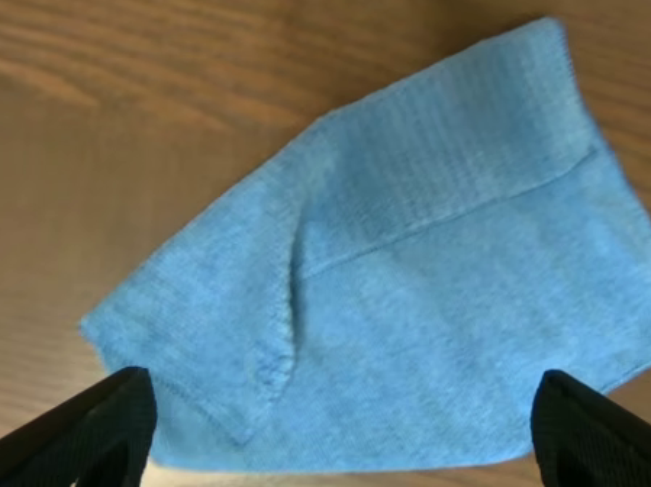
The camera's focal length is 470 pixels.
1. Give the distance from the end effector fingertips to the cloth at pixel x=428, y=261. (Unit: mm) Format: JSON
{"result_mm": 183}
